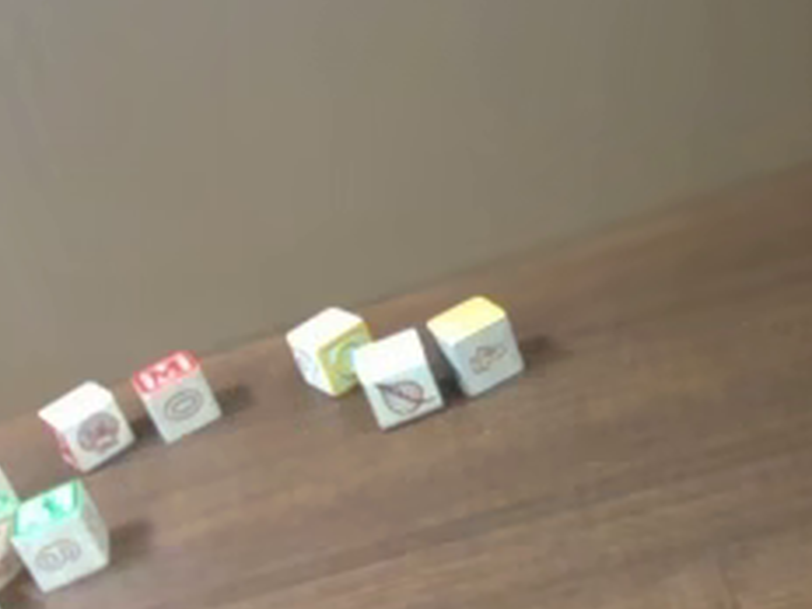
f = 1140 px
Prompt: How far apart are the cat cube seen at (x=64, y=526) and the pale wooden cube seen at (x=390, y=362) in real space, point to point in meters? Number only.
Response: 0.153

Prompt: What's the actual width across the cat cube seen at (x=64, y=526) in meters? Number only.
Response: 0.034

